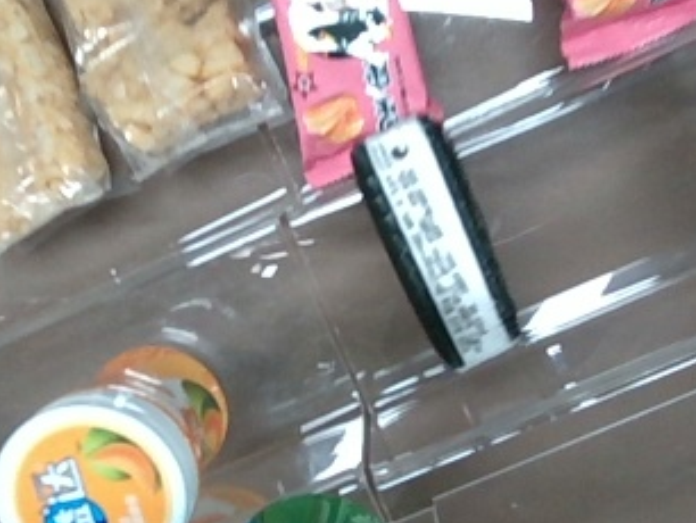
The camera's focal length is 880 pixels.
Input: How far off is point 410,158 from point 601,248?
[1] 8.8 cm
[2] 4.5 cm
[3] 17.0 cm
[4] 2.4 cm
Output: [3] 17.0 cm
Input: Find the distance between point 647,37 and the camera.
[1] 33.4 cm
[2] 16.3 cm
Output: [1] 33.4 cm
Input: From where the camera stands, is point 410,158 or point 244,162 closer?
[1] point 244,162
[2] point 410,158
Output: [2] point 410,158
Input: Point 628,305: less than 93 cm from camera?
[1] No
[2] Yes
Output: [2] Yes
Input: Using depth, how far is point 12,130 from point 244,162?
[1] 4.6 cm
[2] 6.7 cm
[3] 9.6 cm
[4] 13.8 cm
Output: [3] 9.6 cm
Input: What's the distance from my viewpoint to point 526,389?
[1] 79.9 cm
[2] 9.7 cm
[3] 19.6 cm
[4] 39.6 cm
Output: [4] 39.6 cm
